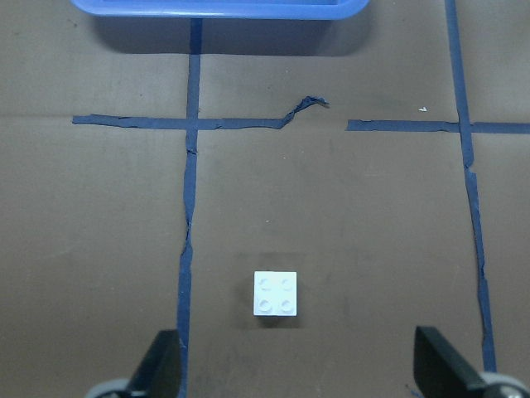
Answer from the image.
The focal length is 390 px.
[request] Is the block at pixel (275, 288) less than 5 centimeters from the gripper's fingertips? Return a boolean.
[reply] False
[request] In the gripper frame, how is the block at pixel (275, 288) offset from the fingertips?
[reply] 0.6 centimeters left, 2.2 centimeters down, 12.3 centimeters forward
